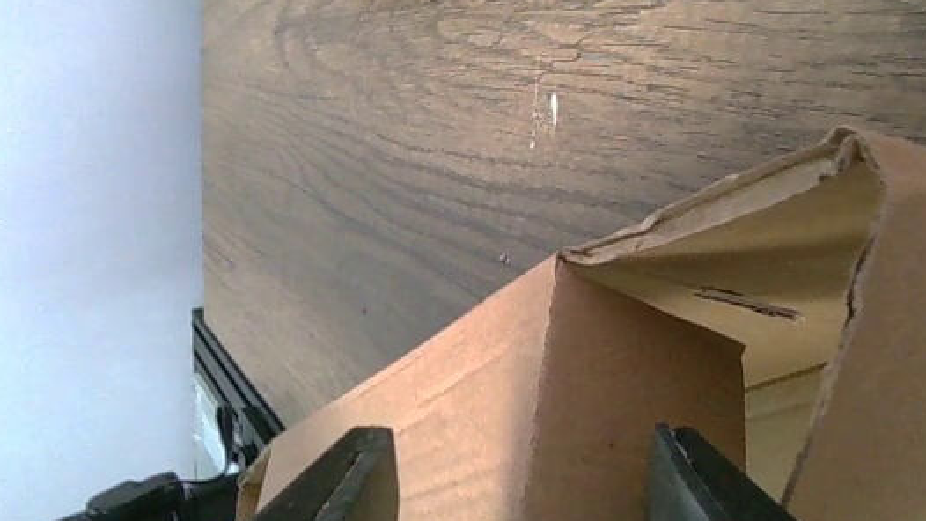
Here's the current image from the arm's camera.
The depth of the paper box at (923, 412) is 8.4cm.
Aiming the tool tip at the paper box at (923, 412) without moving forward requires 5.0cm to the right and 1.4cm up.
